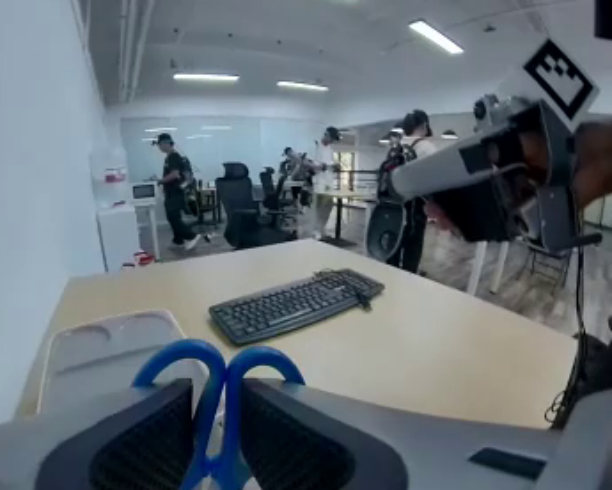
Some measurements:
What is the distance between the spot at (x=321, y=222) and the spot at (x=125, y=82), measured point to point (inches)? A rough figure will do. approx. 149 in
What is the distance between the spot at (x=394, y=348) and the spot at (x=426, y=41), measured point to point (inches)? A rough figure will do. approx. 241 in
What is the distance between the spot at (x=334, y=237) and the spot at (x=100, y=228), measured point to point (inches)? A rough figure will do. approx. 126 in
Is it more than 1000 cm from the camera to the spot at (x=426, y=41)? no
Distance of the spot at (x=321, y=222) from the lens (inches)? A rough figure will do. approx. 161 in
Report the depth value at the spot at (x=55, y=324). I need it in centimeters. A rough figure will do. approx. 41 cm
